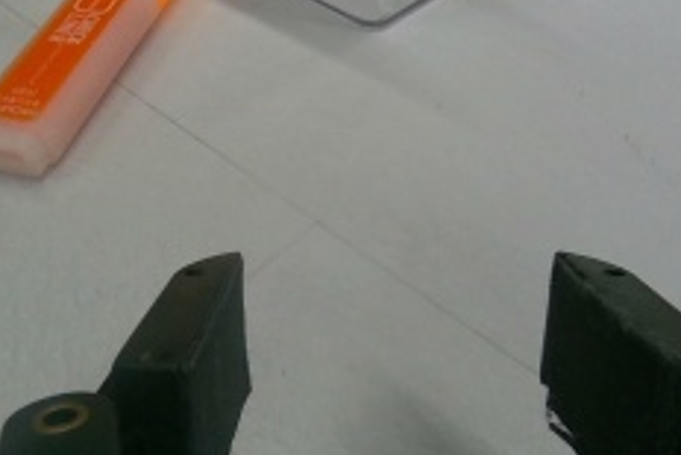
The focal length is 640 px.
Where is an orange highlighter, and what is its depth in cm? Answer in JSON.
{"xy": [27, 118], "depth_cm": 17.0}
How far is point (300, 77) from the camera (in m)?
0.21
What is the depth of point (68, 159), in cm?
18.2
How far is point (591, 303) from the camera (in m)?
0.09
